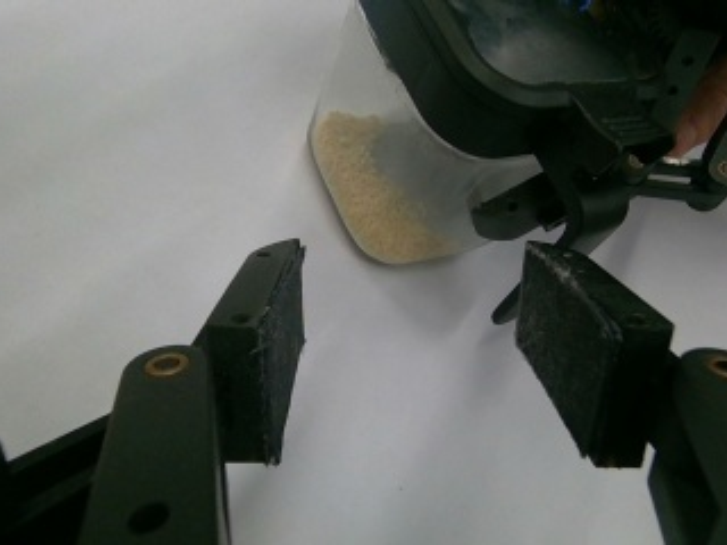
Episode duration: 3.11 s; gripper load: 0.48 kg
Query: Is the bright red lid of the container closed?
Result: The lid is black, not red.
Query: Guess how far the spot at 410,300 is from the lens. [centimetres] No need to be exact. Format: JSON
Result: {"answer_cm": 18}
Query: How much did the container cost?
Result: The photo can't show what the container cost.
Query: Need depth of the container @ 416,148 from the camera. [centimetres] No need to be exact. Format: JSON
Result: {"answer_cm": 15}
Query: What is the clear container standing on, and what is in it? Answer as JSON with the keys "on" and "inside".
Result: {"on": "white surface", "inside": "beige grains"}
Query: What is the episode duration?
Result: 3.11 s
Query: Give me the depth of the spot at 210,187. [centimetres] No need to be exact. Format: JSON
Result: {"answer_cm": 18}
